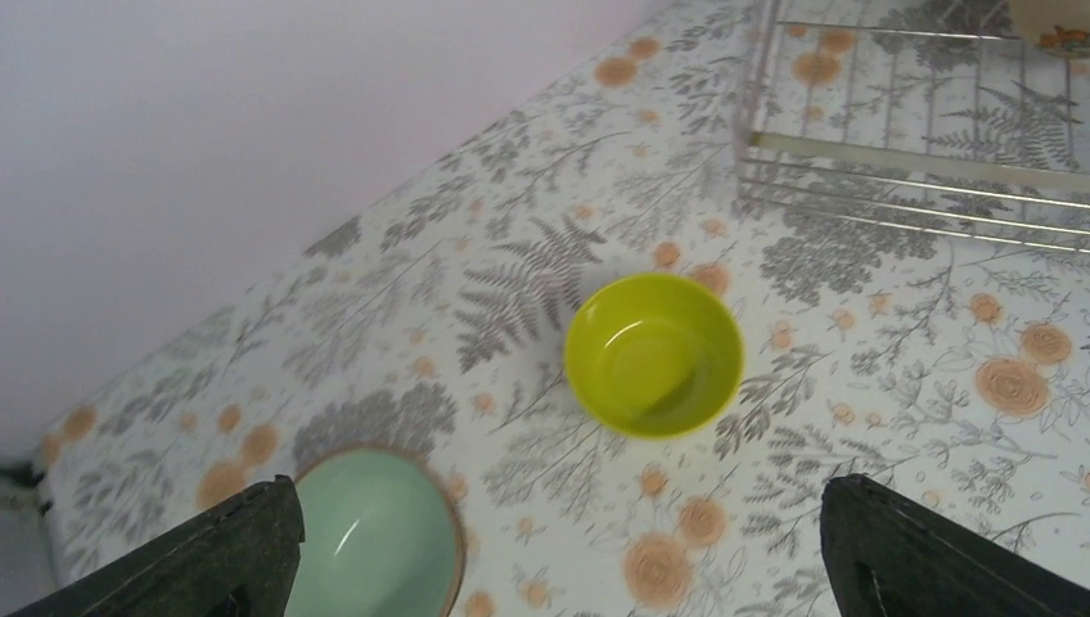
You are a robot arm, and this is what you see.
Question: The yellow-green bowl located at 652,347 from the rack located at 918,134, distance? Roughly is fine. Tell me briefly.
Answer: Approximately 0.29 metres.

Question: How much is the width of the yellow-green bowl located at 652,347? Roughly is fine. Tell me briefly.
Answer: Something like 0.11 metres.

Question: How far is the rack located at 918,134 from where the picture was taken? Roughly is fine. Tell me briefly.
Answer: 0.45 metres.

